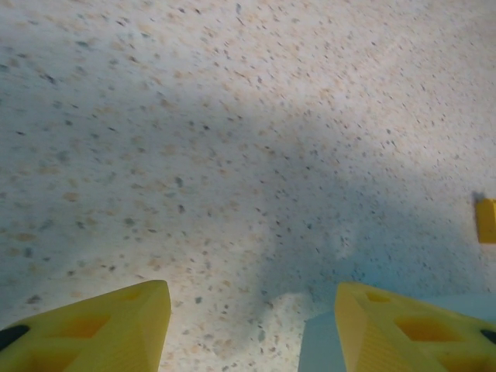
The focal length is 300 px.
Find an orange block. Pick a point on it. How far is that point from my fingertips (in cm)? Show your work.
Where the fingertips would meet: at (252, 296), depth ≈ 9.3 cm
Orange block: at (487, 219), depth ≈ 28.1 cm
Forward = object depth − fingertip depth = 28.1 − 9.3 = 18.8 cm
Right of the fingertips ≈ 22.4 cm
Down from the fingertips ≈ -0.2 cm
Distance = √(forward² + right² + down²) = √(18.8² + 22.4² + (-0.2)²) = 29.2 cm
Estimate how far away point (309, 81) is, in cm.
18.7
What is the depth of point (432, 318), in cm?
6.9
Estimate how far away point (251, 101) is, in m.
0.160
